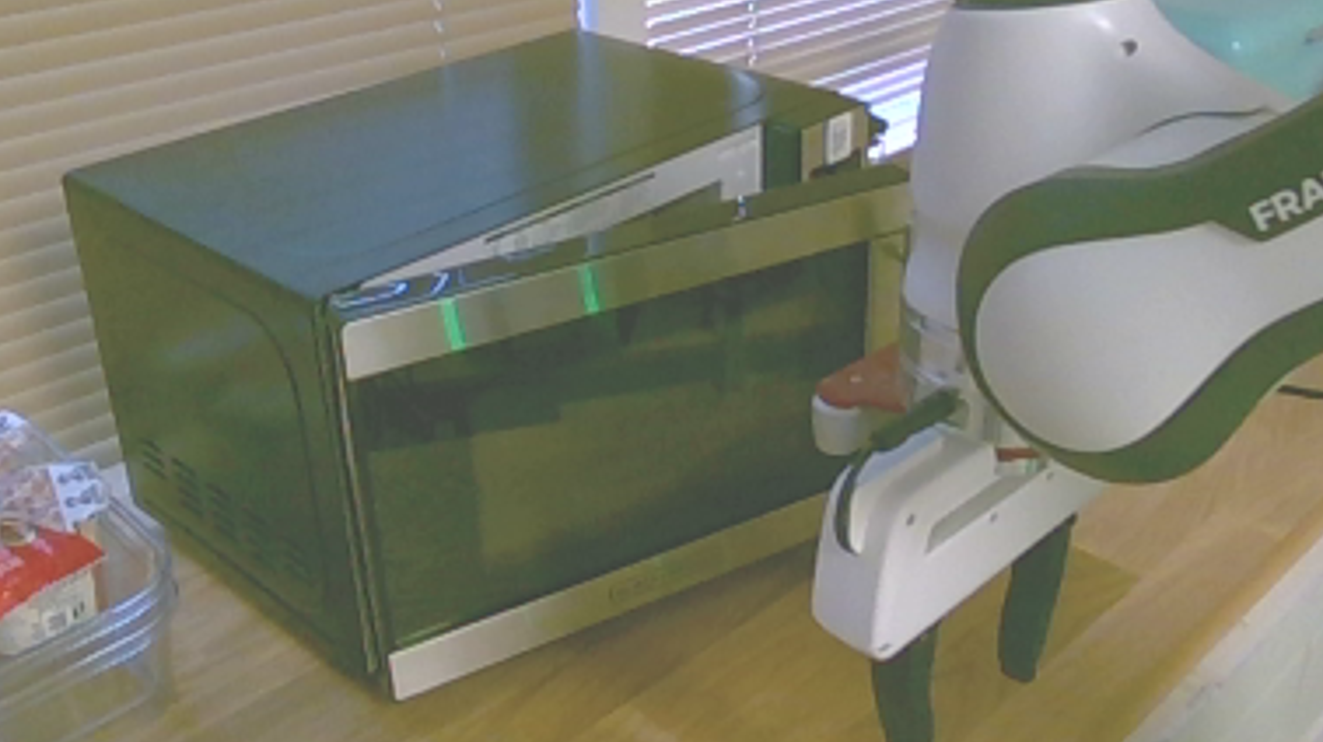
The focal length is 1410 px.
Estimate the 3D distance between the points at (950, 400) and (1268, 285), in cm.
19.0
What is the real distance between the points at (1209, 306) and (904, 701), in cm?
28.6
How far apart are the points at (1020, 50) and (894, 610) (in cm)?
21.9
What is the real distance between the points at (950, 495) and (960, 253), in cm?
9.5
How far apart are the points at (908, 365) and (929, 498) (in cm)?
6.0
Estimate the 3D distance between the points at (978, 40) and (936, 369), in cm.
13.2
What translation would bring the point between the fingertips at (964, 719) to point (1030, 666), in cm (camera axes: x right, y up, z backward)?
3.5, 2.0, -1.6
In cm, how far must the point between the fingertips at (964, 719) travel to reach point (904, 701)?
7.1
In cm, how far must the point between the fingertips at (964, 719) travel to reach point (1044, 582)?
7.5
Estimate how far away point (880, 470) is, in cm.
53.6
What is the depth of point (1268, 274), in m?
0.380
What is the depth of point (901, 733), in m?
0.620
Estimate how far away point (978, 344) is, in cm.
44.1
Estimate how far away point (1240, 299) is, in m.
0.385
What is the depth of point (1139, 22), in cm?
49.6
